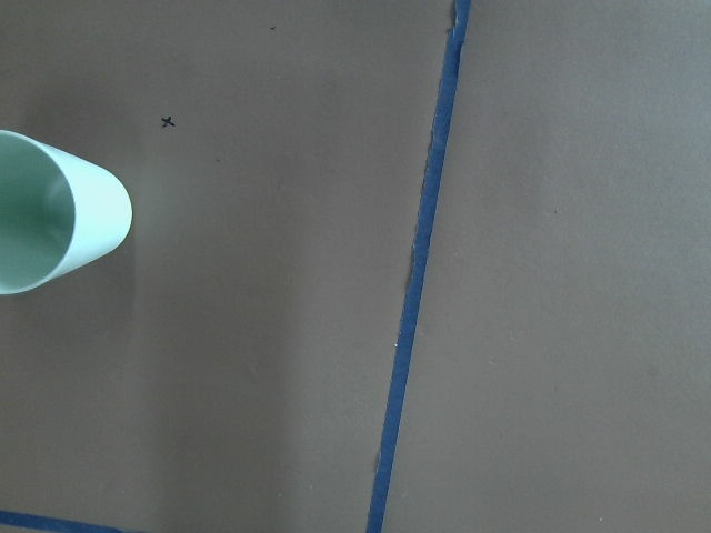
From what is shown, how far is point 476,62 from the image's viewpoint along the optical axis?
0.307 m

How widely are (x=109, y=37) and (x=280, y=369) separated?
226 mm

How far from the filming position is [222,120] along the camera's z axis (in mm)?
311

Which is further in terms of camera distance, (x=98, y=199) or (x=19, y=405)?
(x=19, y=405)

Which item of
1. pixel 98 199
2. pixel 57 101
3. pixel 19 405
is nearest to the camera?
pixel 98 199

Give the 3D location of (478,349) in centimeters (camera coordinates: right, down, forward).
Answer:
(7.7, 5.4, 32.5)

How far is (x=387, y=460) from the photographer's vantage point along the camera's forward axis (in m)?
0.333

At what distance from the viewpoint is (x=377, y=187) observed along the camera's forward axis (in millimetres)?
315

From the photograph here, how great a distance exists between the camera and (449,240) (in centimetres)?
31.8

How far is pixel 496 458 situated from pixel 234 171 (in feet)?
0.809

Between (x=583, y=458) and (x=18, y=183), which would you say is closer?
(x=18, y=183)

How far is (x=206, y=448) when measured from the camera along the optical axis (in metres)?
0.332

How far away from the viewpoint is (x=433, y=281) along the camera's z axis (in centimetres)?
32.1

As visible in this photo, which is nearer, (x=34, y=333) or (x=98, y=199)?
(x=98, y=199)

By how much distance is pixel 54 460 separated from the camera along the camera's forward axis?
0.333 metres

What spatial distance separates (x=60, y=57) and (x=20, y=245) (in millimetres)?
116

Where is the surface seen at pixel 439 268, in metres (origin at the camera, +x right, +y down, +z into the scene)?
(0.051, 0.002, 0.320)

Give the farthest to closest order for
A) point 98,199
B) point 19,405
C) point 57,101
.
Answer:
point 19,405
point 57,101
point 98,199

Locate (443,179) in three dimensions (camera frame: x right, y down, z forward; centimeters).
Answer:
(5.3, -5.2, 31.4)

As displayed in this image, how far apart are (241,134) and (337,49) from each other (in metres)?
0.077

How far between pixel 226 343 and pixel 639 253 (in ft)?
0.868

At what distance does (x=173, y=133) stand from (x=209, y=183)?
36 millimetres

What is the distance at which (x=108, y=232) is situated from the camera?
0.931 feet
